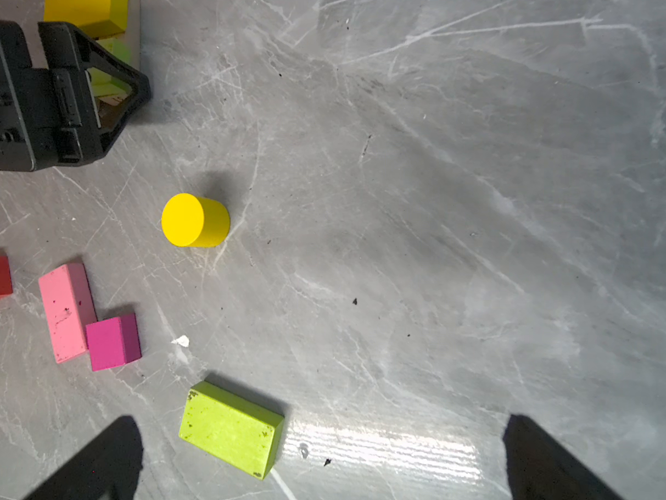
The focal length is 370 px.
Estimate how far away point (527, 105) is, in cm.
20.1
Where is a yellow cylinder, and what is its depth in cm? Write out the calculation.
Position in the image: (196, 218)
Edges: (161, 220), (229, 220)
Size in the image = 229 - 161 = 68 px
Physical size ≈ 4.0 cm
Distance from the camera = focal length × physical size / size in the image = 370 × 4.0 / 68 = 21.8 cm
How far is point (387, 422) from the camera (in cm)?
21.0
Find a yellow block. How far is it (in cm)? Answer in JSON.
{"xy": [89, 6], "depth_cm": 25.4}
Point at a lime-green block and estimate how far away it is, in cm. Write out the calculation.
Position in the image: (229, 427)
Edges: (185, 408), (276, 449)
Size in the image = √((276 - 185)² + (449 - 408)²) = 100 px
Physical size ≈ 6.2 cm
Distance from the camera = focal length × physical size / size in the image = 370 × 6.2 / 100 = 22.9 cm
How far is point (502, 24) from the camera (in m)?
0.21
